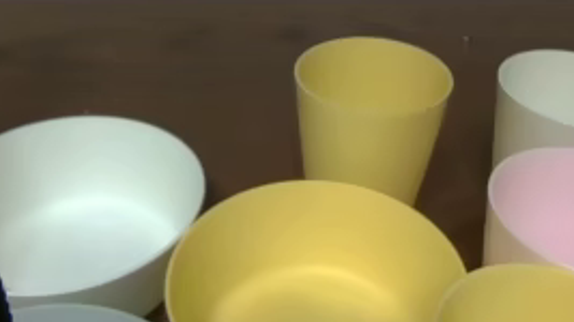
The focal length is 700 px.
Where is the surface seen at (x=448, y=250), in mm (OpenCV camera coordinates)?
(67, 36, 291)

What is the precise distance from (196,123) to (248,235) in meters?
0.144

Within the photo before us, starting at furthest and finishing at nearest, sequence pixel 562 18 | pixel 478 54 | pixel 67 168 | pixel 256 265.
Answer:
1. pixel 562 18
2. pixel 478 54
3. pixel 67 168
4. pixel 256 265

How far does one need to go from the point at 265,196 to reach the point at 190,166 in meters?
0.043

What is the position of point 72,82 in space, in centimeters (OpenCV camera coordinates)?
(-14.6, -5.5, 48.5)

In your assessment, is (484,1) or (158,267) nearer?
(158,267)

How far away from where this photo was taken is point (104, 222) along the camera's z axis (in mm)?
368

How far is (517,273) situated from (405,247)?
8.6 centimetres

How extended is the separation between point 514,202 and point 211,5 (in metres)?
0.370

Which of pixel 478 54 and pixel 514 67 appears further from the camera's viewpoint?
pixel 478 54

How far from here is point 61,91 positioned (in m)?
0.474

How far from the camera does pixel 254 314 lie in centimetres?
32.7

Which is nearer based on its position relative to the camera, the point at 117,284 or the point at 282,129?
the point at 117,284

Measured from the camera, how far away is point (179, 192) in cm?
34.9

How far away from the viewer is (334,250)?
0.339m

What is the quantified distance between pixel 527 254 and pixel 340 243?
0.109 meters

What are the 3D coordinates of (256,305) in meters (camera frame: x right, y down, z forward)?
(-0.013, 0.065, 0.330)

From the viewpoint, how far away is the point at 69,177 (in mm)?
367

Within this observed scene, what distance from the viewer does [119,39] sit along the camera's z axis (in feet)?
1.763

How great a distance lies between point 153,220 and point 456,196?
168 millimetres

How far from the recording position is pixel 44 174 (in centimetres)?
36.0

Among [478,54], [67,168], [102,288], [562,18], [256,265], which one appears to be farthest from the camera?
[562,18]

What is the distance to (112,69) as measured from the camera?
50.0 cm
